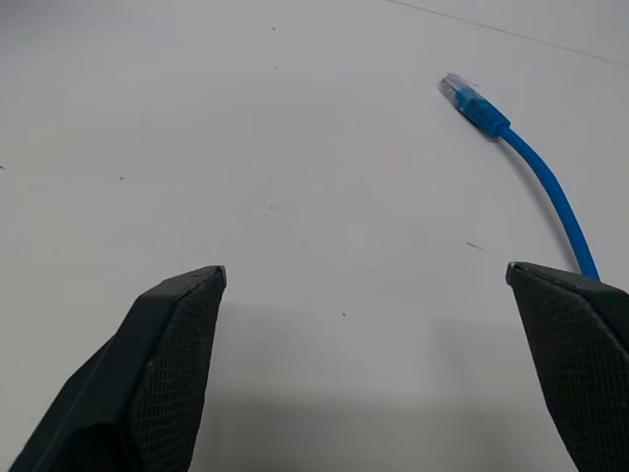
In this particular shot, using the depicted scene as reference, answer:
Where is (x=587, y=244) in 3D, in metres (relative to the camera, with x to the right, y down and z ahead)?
(0.094, 0.003, 0.157)

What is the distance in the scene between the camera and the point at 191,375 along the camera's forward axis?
0.263 feet

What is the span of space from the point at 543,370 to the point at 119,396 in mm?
75

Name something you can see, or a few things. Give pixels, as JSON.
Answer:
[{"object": "cord", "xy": [551, 188]}]

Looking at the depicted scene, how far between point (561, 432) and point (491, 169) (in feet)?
0.421

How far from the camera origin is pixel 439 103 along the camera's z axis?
0.700ft

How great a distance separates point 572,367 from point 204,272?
0.071 meters

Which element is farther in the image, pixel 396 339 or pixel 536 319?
pixel 396 339

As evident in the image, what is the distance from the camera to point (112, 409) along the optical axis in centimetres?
5.8

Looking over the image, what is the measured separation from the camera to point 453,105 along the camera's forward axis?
0.214 metres

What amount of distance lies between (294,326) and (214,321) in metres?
0.031

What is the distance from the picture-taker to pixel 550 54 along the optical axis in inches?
10.93

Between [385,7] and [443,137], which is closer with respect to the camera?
[443,137]

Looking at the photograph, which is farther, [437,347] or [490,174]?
[490,174]

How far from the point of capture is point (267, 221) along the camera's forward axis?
0.148 meters

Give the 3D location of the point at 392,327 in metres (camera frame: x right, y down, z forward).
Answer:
(0.022, 0.026, 0.130)

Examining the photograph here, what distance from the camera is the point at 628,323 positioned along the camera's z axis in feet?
0.223

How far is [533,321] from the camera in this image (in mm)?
92
